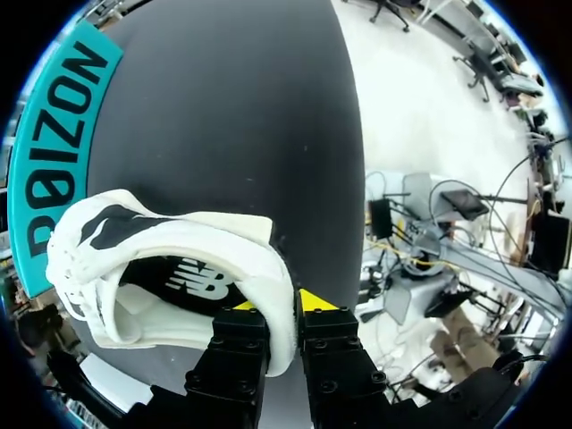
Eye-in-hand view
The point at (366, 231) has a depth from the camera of 85.3 centimetres.
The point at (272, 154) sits 17.8 centimetres from the camera.
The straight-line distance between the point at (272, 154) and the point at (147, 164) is 14.9 centimetres.
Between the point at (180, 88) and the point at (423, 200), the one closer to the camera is the point at (180, 88).
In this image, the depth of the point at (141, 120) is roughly 16.1 centimetres.
